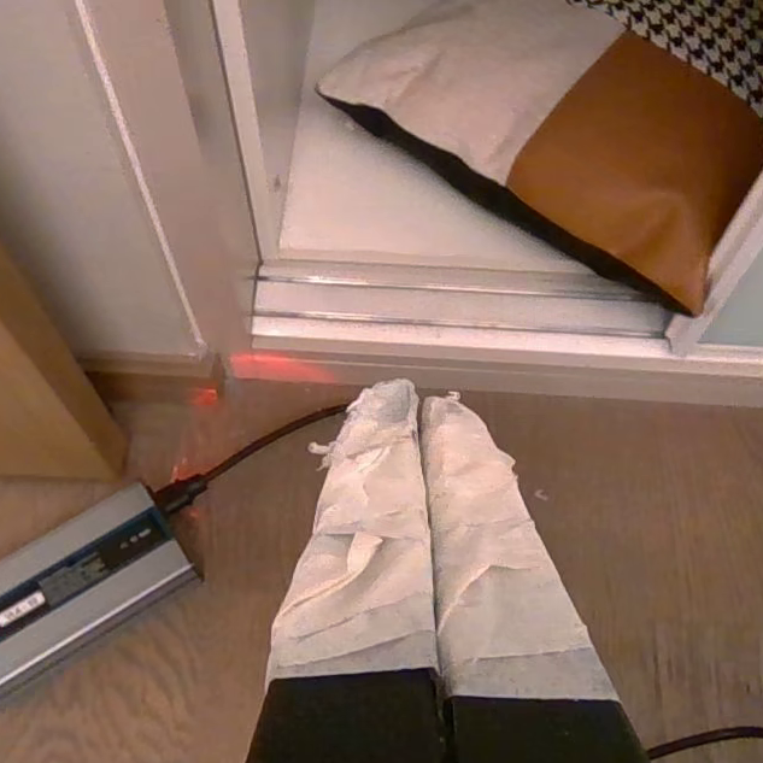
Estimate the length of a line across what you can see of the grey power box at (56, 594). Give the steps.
Actual span ≈ 10.3 cm
Edge pixels: (27, 544), (85, 645)
Span in pixels = sqrt((85 - 27)^2 + (645 - 544)^2) = 116 px
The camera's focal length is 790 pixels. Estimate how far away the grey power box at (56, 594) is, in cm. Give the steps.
Depth = focal length * actual span / span in pixels = 790 * 10.3 / 116 = 70.1 cm
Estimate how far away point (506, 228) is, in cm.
78.6
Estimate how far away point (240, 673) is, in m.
0.683
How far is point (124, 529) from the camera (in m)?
0.687
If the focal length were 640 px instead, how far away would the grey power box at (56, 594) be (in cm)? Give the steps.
Depth = focal length * actual span / span in pixels = 640 * 10.3 / 116 = 56.8 cm
